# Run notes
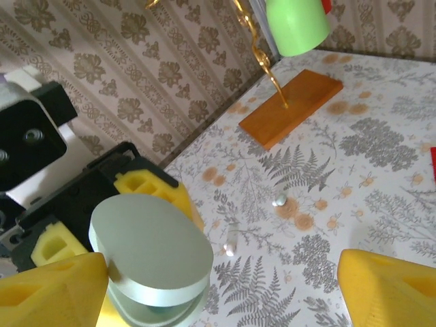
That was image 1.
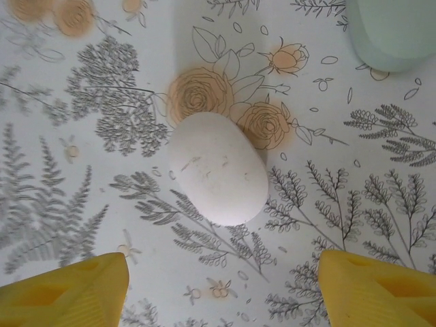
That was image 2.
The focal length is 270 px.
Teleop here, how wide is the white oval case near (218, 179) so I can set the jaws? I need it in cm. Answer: 4.1
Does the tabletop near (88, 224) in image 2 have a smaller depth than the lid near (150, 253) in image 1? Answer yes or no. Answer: No.
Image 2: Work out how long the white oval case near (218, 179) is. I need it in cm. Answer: 5.8
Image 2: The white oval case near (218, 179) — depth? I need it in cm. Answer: 12.6
